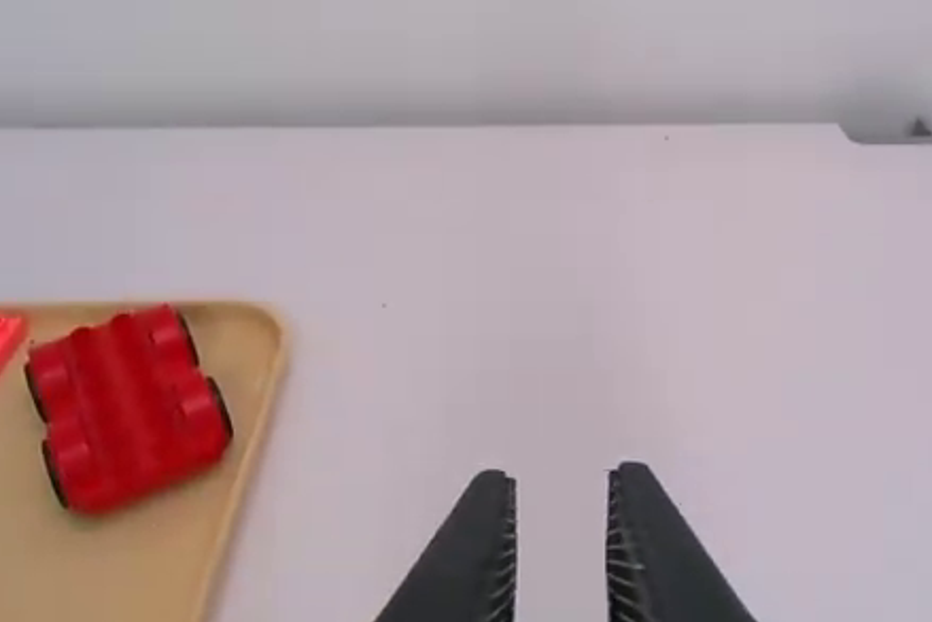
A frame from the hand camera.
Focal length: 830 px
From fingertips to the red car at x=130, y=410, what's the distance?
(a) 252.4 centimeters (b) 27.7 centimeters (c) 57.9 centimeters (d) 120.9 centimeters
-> b
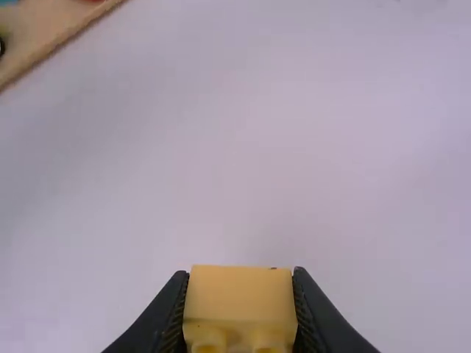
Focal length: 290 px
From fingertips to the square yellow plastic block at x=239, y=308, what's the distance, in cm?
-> 1.6 centimeters
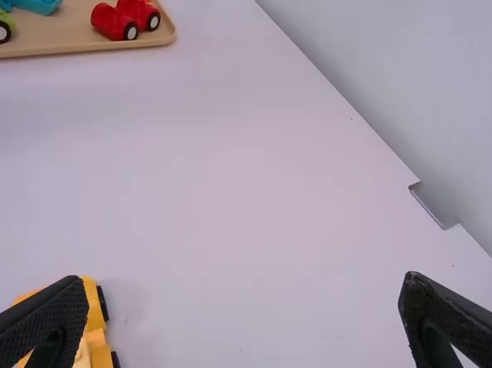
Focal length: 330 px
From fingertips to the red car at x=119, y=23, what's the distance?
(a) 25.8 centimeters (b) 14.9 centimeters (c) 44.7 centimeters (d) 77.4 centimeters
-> c
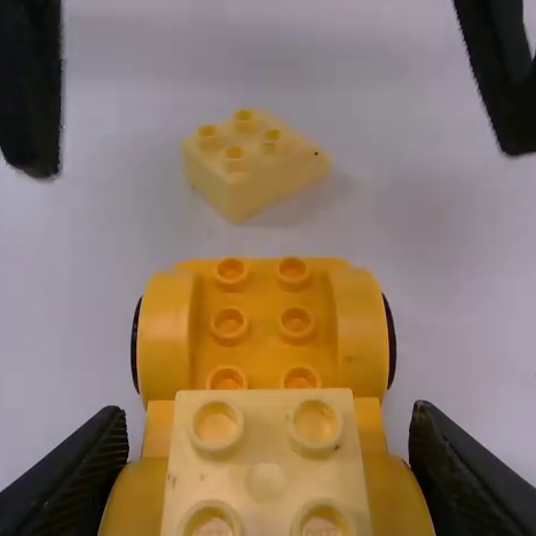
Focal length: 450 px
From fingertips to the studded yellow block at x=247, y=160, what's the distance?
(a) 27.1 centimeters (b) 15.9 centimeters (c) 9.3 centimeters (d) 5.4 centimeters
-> c
